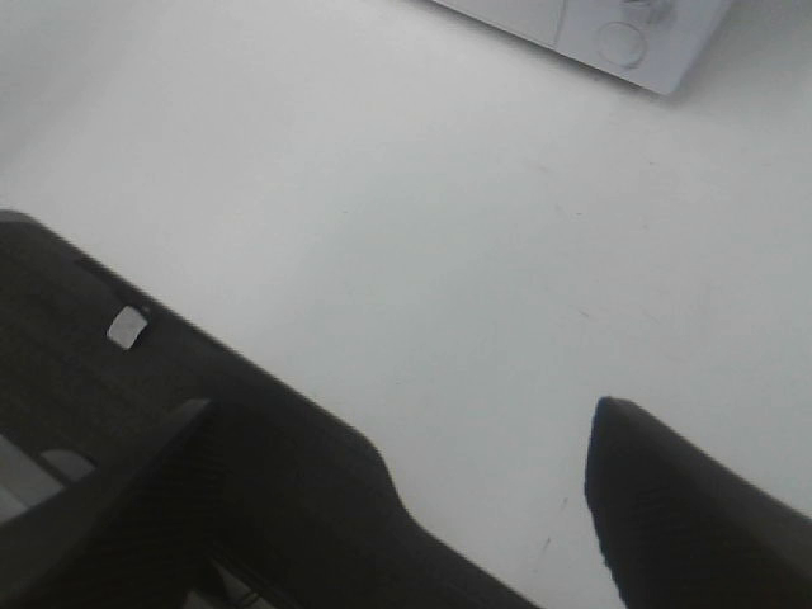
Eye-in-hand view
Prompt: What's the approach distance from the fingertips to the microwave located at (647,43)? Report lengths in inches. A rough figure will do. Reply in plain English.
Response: The forward distance from the fingertips along the approach axis to the microwave located at (647,43) is 14 in.

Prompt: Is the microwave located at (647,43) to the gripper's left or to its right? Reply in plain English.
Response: Horizontally, the microwave located at (647,43) is offset from the gripper to the right.

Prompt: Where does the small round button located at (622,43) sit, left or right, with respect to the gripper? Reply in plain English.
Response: For alignment with the small round button located at (622,43), the direction of travel is right.

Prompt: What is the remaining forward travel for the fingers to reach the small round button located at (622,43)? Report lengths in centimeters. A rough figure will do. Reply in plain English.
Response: Moving straight along its axis, the tool tip reaches the level of the small round button located at (622,43) after 37 cm.

